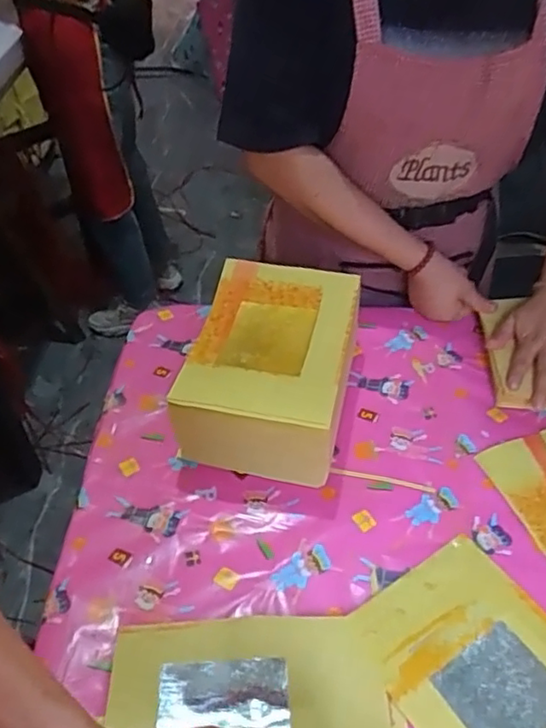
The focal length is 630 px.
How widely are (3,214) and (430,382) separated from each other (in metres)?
1.505

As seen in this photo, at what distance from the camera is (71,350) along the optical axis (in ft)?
6.243

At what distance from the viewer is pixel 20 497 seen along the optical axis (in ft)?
5.101

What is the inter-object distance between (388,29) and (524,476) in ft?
1.624

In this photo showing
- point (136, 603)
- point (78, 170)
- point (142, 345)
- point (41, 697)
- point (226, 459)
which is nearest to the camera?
point (41, 697)

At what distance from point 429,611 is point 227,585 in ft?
0.612

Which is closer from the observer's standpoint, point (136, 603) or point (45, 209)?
point (136, 603)

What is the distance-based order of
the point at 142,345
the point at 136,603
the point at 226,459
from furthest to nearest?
the point at 142,345 → the point at 226,459 → the point at 136,603

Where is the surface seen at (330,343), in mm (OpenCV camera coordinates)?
(59, -21, 649)

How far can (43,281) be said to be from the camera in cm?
187.6

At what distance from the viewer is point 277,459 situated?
25.52 inches

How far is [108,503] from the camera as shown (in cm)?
65.7

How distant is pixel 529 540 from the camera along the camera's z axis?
24.23 inches

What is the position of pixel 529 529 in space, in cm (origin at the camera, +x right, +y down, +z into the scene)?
(25.4, 16.4, 62.4)

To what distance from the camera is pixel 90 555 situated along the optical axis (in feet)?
2.019

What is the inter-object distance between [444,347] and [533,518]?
0.809 feet

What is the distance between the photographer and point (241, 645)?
540 millimetres

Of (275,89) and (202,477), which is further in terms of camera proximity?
(275,89)

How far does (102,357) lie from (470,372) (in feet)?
4.511

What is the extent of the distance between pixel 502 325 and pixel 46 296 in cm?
148.7

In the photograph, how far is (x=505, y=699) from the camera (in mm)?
516

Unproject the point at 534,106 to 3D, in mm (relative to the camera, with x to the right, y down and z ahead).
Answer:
(290, -286, 704)

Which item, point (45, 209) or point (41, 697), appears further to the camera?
point (45, 209)
